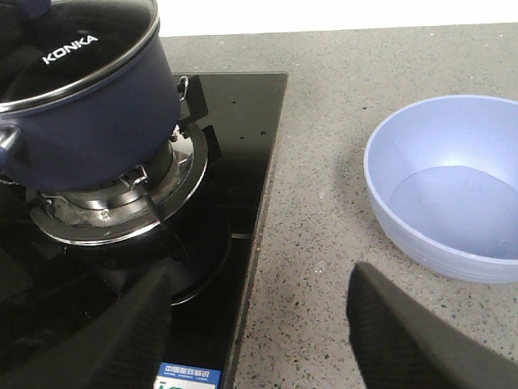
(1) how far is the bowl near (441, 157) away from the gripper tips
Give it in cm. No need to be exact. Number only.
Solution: 28
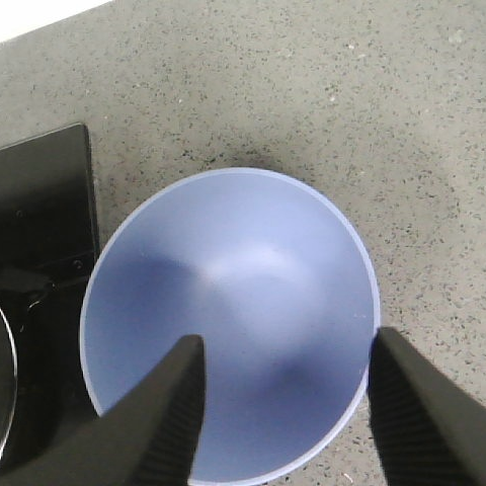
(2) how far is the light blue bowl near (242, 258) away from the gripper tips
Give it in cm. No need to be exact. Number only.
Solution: 20
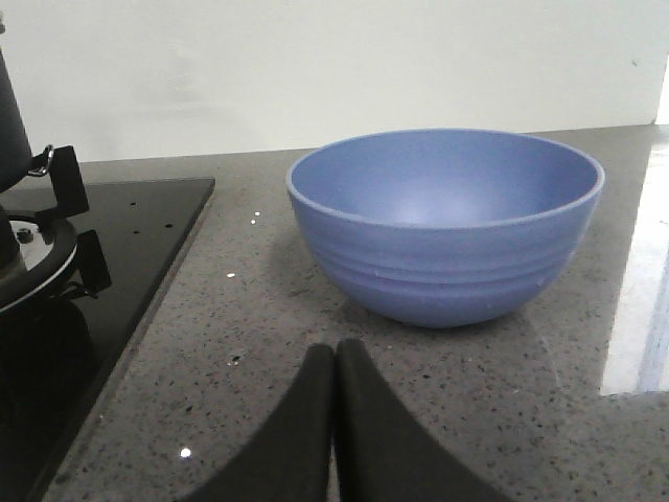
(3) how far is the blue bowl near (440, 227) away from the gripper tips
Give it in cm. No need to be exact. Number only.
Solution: 9
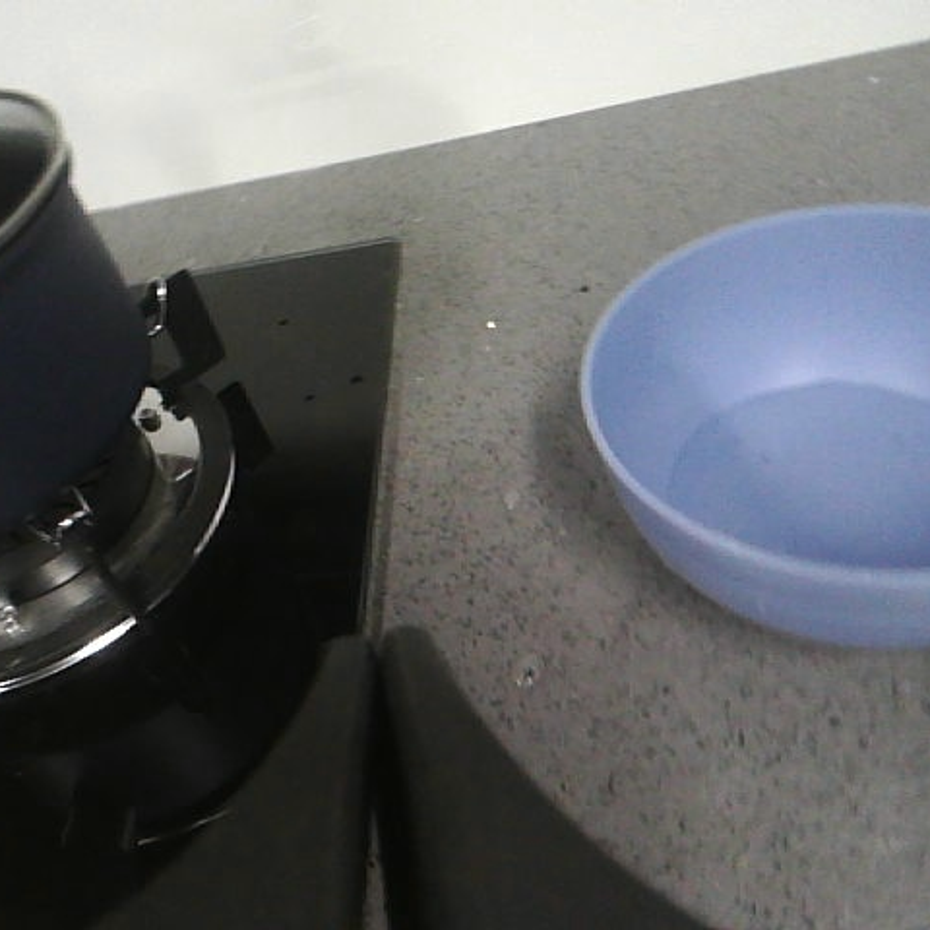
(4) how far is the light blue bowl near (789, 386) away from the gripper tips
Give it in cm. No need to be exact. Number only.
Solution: 27
